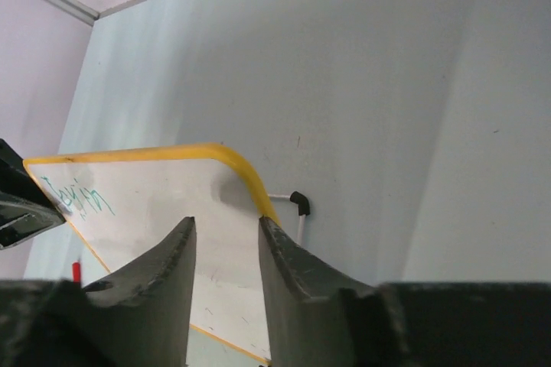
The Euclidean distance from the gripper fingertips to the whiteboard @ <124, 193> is 101mm.
